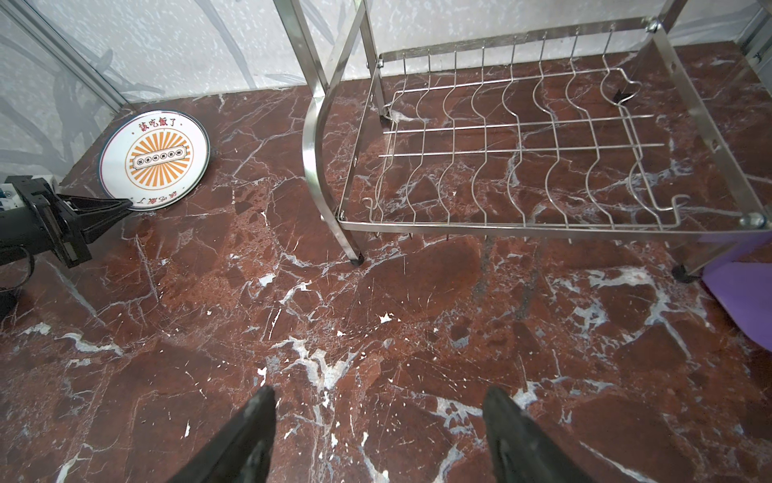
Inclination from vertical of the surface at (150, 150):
76°
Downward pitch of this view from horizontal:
59°
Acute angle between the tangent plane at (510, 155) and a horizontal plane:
1°
